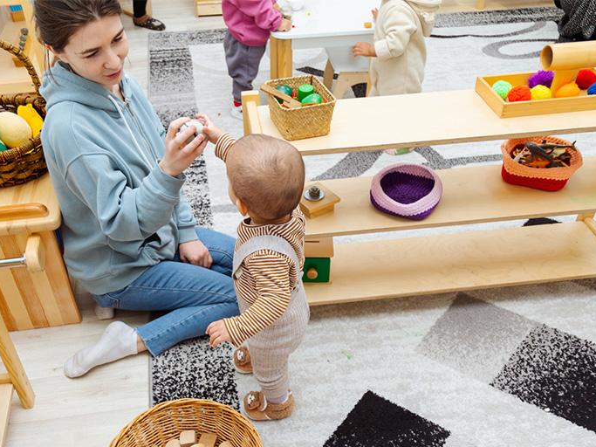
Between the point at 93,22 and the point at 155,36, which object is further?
the point at 155,36

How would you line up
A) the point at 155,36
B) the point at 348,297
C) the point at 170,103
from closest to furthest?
the point at 348,297 < the point at 170,103 < the point at 155,36

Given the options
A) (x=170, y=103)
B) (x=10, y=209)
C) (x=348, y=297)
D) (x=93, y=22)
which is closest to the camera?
(x=93, y=22)

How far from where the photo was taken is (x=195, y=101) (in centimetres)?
290

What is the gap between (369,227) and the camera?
1634 millimetres

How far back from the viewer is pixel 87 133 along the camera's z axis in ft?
4.31

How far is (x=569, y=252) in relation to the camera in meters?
1.98

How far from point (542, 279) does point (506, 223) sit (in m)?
0.38

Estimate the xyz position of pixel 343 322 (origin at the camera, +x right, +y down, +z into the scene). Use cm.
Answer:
(14, 30, 181)

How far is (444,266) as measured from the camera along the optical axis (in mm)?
1896

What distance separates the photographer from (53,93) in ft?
4.38

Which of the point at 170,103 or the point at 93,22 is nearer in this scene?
the point at 93,22

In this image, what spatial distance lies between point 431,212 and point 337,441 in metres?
0.67

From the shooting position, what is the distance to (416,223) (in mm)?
1644

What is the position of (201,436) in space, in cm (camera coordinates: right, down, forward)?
(-23, 51, 140)

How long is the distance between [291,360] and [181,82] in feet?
6.15

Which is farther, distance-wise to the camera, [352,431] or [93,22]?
[352,431]

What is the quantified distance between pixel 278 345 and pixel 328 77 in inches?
75.9

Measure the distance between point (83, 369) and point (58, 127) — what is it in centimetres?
69

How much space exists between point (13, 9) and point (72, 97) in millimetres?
1714

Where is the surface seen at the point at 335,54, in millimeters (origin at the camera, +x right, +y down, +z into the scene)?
(174, -794, 2799)

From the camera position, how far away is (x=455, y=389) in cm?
163

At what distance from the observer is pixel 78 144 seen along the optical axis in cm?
130
